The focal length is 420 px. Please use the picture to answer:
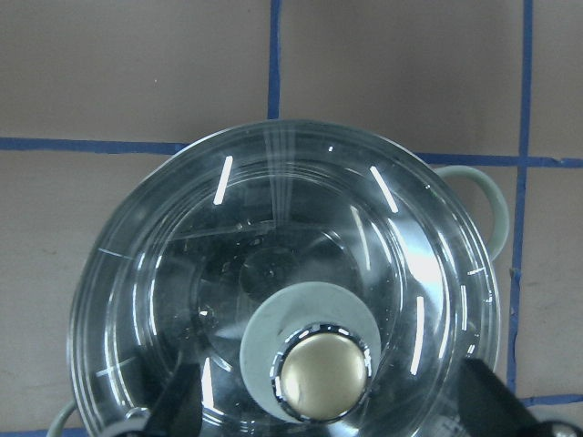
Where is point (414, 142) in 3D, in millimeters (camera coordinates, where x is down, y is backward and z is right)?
(-68, -379, 107)

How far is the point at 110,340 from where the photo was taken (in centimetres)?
24.1

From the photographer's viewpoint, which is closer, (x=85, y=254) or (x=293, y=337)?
(x=293, y=337)

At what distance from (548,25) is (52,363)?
0.53 meters

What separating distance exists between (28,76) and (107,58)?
0.197ft

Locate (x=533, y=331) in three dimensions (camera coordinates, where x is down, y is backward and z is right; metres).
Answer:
(0.112, -0.413, 0.233)

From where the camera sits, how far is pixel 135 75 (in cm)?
33.5

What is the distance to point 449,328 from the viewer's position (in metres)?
0.26

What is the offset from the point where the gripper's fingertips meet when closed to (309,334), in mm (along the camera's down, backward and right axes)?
(-8, -20, -6)

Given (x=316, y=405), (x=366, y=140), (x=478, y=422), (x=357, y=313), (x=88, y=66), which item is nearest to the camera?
(x=478, y=422)

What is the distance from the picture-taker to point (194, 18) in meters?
0.34

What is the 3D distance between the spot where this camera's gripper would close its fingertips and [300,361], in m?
0.02

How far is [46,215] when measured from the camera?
1.076 feet

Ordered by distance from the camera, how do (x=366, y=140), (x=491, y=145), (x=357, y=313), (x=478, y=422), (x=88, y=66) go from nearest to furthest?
(x=478, y=422)
(x=357, y=313)
(x=366, y=140)
(x=88, y=66)
(x=491, y=145)

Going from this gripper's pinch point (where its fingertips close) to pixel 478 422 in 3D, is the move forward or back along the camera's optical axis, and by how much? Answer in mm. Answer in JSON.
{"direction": "back", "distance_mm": 31}

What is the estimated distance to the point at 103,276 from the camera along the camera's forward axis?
241 millimetres

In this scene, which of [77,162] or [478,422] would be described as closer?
[478,422]

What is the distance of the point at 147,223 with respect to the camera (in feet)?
0.81

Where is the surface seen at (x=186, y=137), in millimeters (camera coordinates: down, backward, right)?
(-66, -344, -89)

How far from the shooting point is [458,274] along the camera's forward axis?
0.26 m

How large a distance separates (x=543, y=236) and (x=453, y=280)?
0.21 meters

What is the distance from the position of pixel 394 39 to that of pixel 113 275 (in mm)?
299

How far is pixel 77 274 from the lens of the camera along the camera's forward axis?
33.4cm

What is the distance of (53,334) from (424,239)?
0.29 meters

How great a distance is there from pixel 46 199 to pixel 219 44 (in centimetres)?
18.4

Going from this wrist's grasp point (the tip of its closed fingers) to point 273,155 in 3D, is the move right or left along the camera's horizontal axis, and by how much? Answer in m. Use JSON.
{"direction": "left", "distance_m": 0.025}

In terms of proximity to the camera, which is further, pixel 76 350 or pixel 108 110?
pixel 108 110
